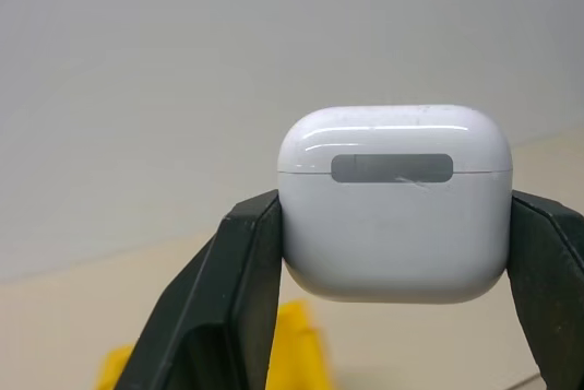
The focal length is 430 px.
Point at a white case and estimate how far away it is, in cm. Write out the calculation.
Pixel: (396, 191)
Edges: (282, 204), (510, 204)
Apparent size = 510 - 282 = 228 px
Physical size: about 4.7 cm
Depth = focal length * physical size / apparent size = 430 * 4.7 / 228 = 8.9 cm
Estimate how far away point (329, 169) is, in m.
0.089
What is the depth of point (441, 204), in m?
0.086
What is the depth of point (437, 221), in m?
0.086
